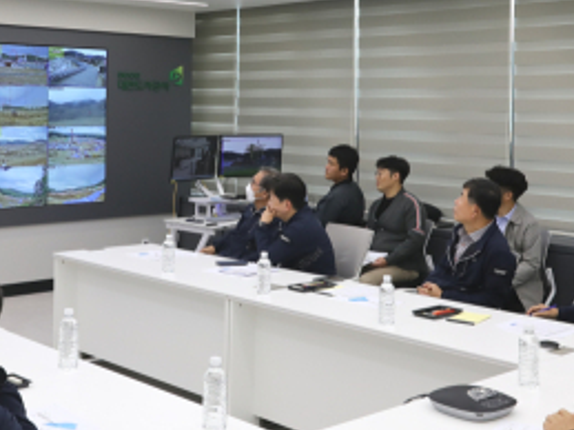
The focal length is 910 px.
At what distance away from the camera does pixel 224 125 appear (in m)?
9.27

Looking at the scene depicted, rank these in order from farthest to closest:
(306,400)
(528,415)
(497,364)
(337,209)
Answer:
(337,209)
(306,400)
(497,364)
(528,415)

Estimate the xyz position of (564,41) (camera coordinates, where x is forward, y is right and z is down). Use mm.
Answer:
(6750, 1969, -1246)

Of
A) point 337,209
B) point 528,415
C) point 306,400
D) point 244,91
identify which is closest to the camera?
point 528,415

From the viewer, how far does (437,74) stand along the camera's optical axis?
24.6ft

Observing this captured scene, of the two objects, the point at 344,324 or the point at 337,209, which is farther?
the point at 337,209

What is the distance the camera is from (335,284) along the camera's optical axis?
491cm

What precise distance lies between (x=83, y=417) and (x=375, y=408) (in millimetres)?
1792

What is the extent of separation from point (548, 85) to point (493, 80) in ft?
1.49

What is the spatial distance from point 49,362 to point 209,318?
169 centimetres

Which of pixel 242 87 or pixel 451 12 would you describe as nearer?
pixel 451 12

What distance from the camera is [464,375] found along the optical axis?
3.76m

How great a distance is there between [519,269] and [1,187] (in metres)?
4.55

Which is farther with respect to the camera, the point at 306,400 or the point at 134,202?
the point at 134,202

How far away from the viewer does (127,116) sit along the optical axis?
8.87 metres

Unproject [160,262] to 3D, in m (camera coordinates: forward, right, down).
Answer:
(5.56, -0.78, 0.29)

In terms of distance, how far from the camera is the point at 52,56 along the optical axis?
824 centimetres

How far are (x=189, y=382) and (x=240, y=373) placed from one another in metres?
0.48

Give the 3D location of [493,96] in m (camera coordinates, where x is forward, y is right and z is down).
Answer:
(7.18, 1.57, -0.91)

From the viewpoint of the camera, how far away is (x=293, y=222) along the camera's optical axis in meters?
5.46

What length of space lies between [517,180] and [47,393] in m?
4.19

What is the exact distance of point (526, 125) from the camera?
7.00 m

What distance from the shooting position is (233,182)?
28.3ft
